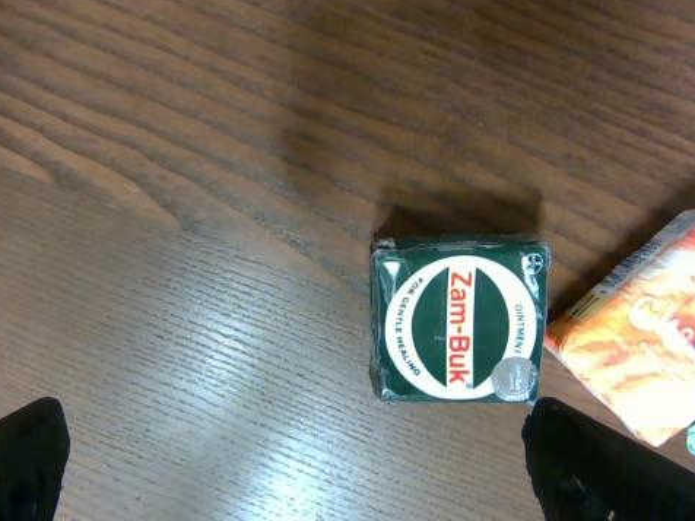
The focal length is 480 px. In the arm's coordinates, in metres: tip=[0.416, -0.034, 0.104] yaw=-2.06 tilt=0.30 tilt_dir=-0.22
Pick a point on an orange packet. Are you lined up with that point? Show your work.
Orange packet: at (653, 340)
Spot straight below the gripper: (311, 294)
Offset right in the picture: about 0.123 m
Offset up in the picture: about -0.006 m
Picture right, in the arm's axes = (cos(yaw), sin(yaw)) = (cos(-2.06), sin(-2.06)) = (-0.470, -0.883)
Picture up, in the arm's axes = (-sin(yaw), cos(yaw)) = (0.883, -0.470)
Move = offset right * picture right + offset up * picture up = 0.123 * (-0.470, -0.883) + (-0.006) * (0.883, -0.470) = (-0.063, -0.106) m
New position = tip + move = (0.416, -0.034) + (-0.063, -0.106) = (0.353, -0.140) m
Length of the move = sqrt((-0.063)^2 + (-0.106)^2) = 0.123 m
Lined up (within 0.02 m)? 0.123 >= 0.02, so no
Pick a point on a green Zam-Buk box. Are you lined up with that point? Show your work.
Green Zam-Buk box: at (457, 285)
Spot straight below the gripper: (311, 294)
Offset right in the picture: about 0.055 m
Offset up in the picture: about 0.011 m
Picture right, in the arm's axes = (cos(yaw), sin(yaw)) = (cos(-2.06), sin(-2.06)) = (-0.470, -0.883)
Picture up, in the arm's axes = (-sin(yaw), cos(yaw)) = (0.883, -0.470)
Move = offset right * picture right + offset up * picture up = 0.055 * (-0.470, -0.883) + 0.011 * (0.883, -0.470) = (-0.016, -0.054) m
New position = tip + move = (0.416, -0.034) + (-0.016, -0.054) = (0.400, -0.088) m
Length of the move = sqrt((-0.016)^2 + (-0.054)^2) = 0.056 m
Lined up (within 0.02 m)? 0.056 >= 0.02, so no
